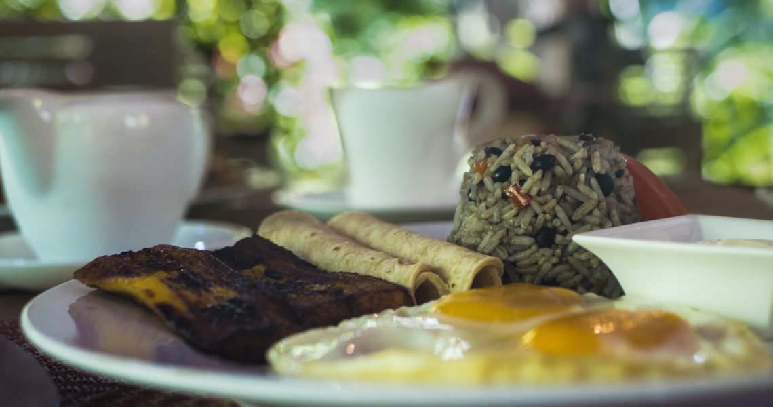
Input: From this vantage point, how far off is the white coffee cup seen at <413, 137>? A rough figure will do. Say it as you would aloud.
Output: Eighty-nine centimetres.
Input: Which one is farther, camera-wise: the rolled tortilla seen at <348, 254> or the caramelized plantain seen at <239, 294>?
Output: The rolled tortilla.
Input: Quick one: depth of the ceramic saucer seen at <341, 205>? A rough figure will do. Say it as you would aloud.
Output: Eighty-six centimetres.
